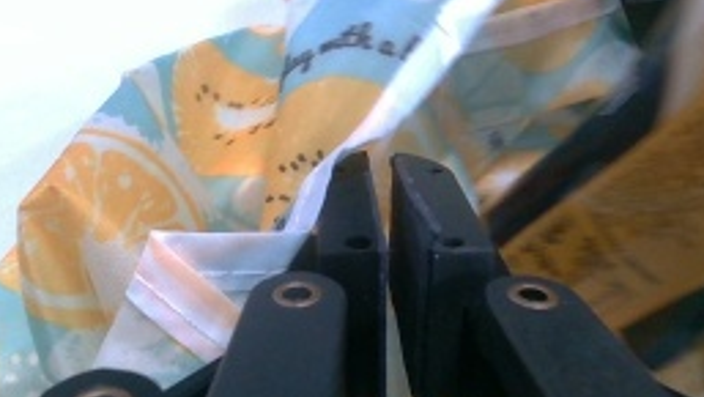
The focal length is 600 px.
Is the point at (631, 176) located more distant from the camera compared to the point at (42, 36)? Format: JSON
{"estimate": false}
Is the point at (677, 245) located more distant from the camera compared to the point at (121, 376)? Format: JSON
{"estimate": true}
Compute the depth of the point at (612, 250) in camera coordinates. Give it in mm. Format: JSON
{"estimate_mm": 108}
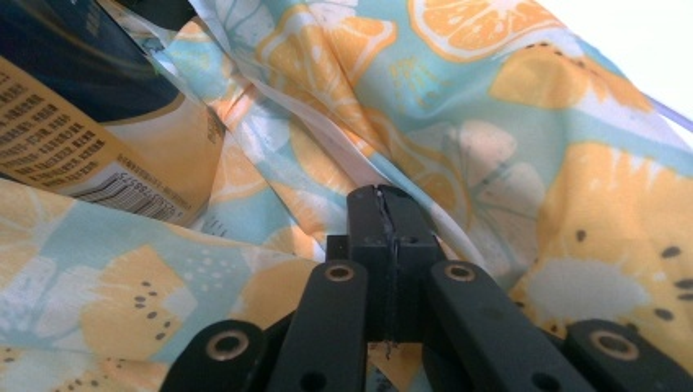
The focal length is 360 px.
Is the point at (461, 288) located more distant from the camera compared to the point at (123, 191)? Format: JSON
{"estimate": false}
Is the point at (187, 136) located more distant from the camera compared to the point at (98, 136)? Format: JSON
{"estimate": true}
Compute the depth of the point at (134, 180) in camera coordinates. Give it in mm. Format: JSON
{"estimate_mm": 98}
